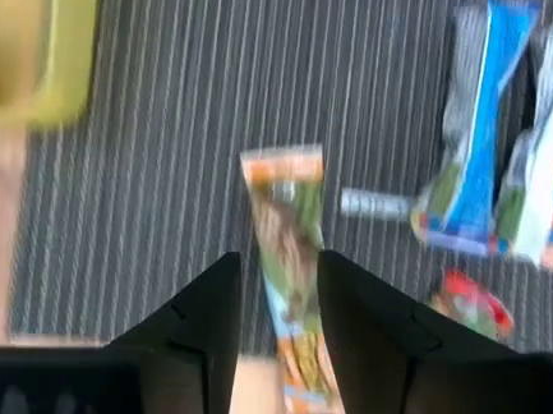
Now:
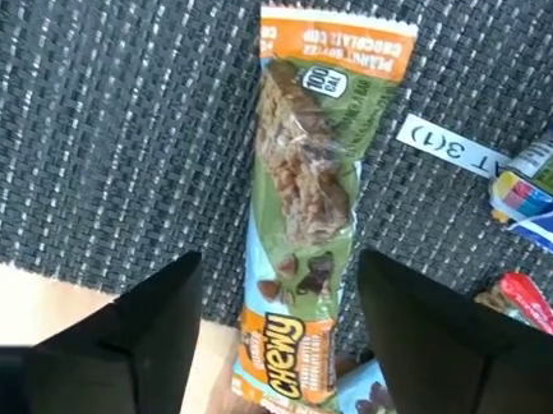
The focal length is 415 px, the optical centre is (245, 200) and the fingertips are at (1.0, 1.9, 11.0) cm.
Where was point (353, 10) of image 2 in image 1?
[291, 143]
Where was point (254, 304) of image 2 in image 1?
[282, 331]
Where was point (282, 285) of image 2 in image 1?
[295, 312]
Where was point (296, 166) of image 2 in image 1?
[281, 237]
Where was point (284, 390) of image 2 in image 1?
[321, 393]
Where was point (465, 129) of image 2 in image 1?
[380, 189]
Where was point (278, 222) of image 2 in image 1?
[281, 272]
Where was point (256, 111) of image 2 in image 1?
[251, 214]
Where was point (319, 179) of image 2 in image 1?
[298, 241]
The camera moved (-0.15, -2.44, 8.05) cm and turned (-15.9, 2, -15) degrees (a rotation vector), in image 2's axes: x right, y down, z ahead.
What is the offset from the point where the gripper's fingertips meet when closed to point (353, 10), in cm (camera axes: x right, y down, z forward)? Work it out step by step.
Same point in image 1: (291, 143)
Lens distortion: small
With the camera's turn undone = (291, 143) rotated by (15.9, -2, 15) degrees = (309, 33)
Shift in x = 309 - 353 = -44 px
Pixels from centre = 309 - 245 = 64 px
Depth = (focal length * move right - pixels from centre * move ahead) / shift = (415 * (-0.15) - 64 * 8.05) / (-44) = (-62.25 - 515.2) / (-44) = -577.45 / (-44) = 13.1 cm
Right of the camera = (x - centre x) * depth / focal length = (353 - 245) * 13.1 / 415 = 3.4 cm
Down from the camera = (y - centre y) * depth / focal length = (10 - 200) * 13.1 / 415 = -6.0 cm
Offset = (right, down, depth) - fingertips = (3.4, -6.0, 13.1) - (1.0, 1.9, 11.0) = (2.4, -7.9, 2.1) cm
If I closed now, would that point be between the fingertips? no
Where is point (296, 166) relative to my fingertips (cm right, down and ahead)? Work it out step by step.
Same point in image 1: (281, 237)
Lens distortion: small
With the camera's turn undone = (281, 237) rotated by (15.9, -2, 15) degrees = (271, 128)
Shift in y = 128 - 166 = -38 px
Pixels from centre = 128 - 200 = -72 px
Depth = (focal length * move down - pixels from centre * move ahead) / shift = (415 * (-2.44) - (-72) * 8.05) / (-38) = (-1012.6 - (-579.6)) / (-38) = -433 / (-38) = 11.4 cm
Right of the camera = (x - centre x) * depth / focal length = (296 - 245) * 11.4 / 415 = 1.4 cm
Down from the camera = (y - centre y) * depth / focal length = (166 - 200) * 11.4 / 415 = -0.9 cm
Offset = (right, down, depth) - fingertips = (1.4, -0.9, 11.4) - (1.0, 1.9, 11.0) = (0.4, -2.8, 0.4) cm
If I closed now, would that point be between the fingertips? no
